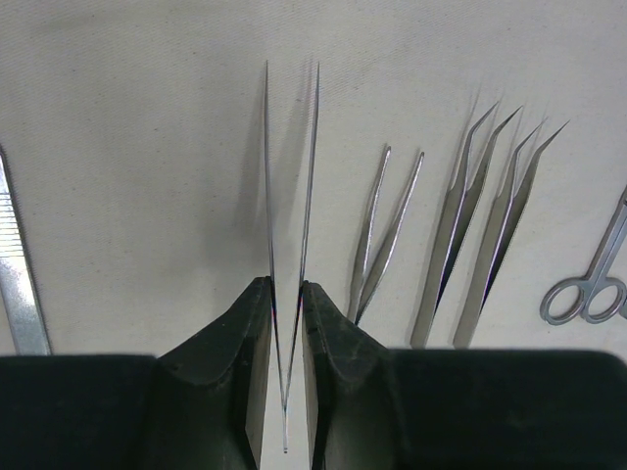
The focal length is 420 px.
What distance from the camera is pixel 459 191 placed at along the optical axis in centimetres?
17.8

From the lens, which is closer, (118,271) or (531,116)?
(118,271)

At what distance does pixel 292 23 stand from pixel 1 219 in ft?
0.360

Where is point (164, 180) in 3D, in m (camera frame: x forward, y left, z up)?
(0.138, 0.050, 0.018)

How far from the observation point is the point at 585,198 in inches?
8.00

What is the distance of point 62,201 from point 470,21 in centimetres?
14.9

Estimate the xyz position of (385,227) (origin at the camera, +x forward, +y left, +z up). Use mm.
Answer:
(174, -29, 3)

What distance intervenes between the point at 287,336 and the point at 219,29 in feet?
0.406

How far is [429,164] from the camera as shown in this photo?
16.8cm

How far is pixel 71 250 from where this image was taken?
5.44 inches

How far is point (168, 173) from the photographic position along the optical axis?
138 mm

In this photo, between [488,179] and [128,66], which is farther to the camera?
[488,179]

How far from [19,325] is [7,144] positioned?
6.5 centimetres

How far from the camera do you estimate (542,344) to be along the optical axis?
243mm

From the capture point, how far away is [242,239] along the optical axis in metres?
0.157

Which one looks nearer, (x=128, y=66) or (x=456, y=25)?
(x=128, y=66)

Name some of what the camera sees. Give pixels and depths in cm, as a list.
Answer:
- long thin tweezers [270, 225]: 15.8 cm

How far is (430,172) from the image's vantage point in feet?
0.557
